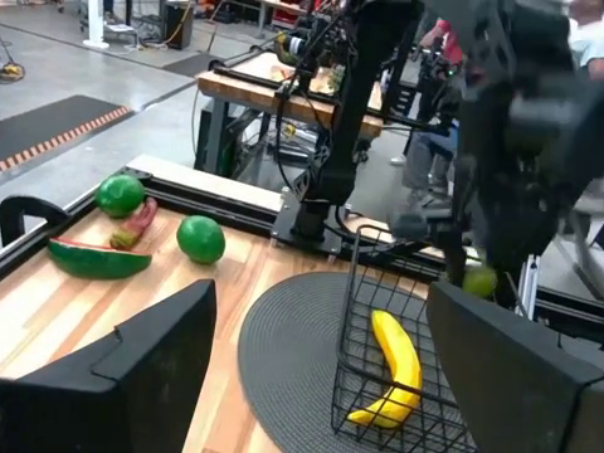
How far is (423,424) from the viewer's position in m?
0.469

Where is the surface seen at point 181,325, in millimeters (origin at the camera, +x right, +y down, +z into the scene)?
(-23, 19, 78)

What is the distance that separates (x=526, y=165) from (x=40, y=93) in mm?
3880

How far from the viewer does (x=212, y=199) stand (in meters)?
0.778

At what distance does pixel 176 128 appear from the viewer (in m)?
3.320

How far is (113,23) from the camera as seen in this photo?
5.064 m

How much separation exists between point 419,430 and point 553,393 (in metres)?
0.458

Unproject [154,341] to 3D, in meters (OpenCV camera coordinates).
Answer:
(-0.025, 0.020, 0.069)

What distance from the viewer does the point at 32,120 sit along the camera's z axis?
2850 millimetres

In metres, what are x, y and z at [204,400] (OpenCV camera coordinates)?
(-0.106, 0.189, 0.438)

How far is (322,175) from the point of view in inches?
25.92

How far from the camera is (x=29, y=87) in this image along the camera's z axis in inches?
132.09

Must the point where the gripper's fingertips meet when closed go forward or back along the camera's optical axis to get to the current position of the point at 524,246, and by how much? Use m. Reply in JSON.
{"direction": "forward", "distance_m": 0.280}

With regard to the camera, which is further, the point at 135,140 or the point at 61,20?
the point at 61,20

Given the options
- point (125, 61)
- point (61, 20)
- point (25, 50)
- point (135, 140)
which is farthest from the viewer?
point (61, 20)

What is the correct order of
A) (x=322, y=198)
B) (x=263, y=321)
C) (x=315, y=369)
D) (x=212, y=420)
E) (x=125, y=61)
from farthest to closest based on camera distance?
1. (x=125, y=61)
2. (x=322, y=198)
3. (x=263, y=321)
4. (x=315, y=369)
5. (x=212, y=420)

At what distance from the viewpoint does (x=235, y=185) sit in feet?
2.825

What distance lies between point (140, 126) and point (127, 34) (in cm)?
268.3

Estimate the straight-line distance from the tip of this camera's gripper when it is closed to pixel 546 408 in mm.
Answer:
55

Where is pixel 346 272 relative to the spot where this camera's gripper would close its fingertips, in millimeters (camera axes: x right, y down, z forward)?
(68, 59, 592)

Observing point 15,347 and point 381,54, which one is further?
point 381,54

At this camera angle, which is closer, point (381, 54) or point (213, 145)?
point (381, 54)

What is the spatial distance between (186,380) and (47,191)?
2497 mm

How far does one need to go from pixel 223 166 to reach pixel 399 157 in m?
2.068

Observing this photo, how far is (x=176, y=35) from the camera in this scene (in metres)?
5.309

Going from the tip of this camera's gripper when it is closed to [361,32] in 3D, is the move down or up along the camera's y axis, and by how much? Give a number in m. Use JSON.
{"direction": "up", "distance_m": 0.275}

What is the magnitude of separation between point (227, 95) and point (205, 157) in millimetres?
515
